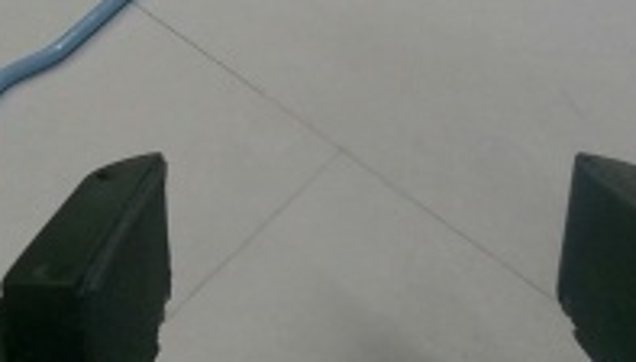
**Question:** Which sits in front relative to the camera, the point at [376, 17] or the point at [285, 214]?
**Answer:** The point at [285, 214].

**Question:** Is the point at [469, 347] more distant from the camera than 210 mm? True or false?
**Answer:** False.

**Question:** Say how far the point at [104, 75] is from the point at [137, 344]. No need to be exact.
**Answer:** 116 mm.

